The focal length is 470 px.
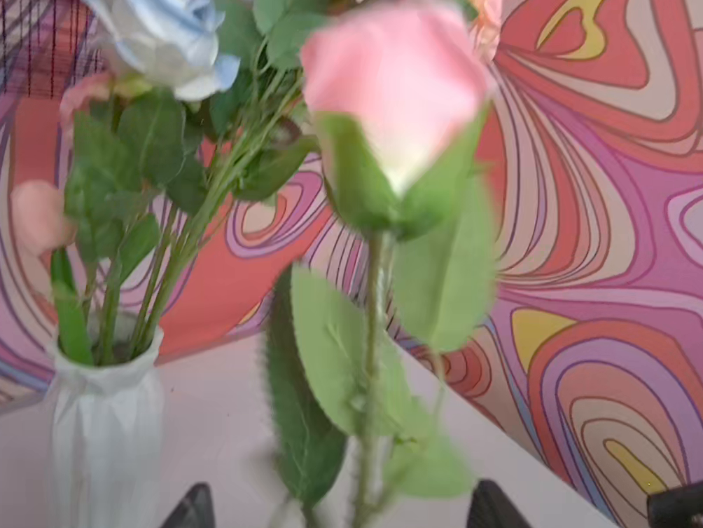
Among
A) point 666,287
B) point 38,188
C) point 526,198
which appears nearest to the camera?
point 38,188

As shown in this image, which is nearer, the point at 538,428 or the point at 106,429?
the point at 106,429

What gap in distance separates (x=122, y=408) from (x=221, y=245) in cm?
40.0

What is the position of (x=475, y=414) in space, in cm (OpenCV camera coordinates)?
(18.8, 21.2, 73.2)

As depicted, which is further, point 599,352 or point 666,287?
point 599,352

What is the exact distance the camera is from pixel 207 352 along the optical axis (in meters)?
0.696

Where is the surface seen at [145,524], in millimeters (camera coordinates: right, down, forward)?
(-163, 191, 374)

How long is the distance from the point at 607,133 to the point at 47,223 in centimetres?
62.8

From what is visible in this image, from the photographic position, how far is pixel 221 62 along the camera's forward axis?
23.3cm

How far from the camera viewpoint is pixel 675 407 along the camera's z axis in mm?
605

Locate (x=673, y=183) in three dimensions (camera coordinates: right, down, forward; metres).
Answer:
(0.386, -0.092, 0.570)

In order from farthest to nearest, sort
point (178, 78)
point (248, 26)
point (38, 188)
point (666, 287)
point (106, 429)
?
point (666, 287), point (106, 429), point (38, 188), point (248, 26), point (178, 78)

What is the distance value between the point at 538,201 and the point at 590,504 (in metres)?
0.415

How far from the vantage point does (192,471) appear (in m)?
0.527

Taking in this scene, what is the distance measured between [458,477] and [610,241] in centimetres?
60.5

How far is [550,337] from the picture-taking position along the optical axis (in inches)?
27.79

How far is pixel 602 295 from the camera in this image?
2.121 feet

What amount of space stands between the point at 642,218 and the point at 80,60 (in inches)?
26.47

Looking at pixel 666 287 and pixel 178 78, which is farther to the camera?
pixel 666 287

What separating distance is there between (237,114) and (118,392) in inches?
7.34

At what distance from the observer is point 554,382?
71.1 cm

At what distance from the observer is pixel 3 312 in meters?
0.522

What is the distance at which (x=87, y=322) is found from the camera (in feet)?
0.988
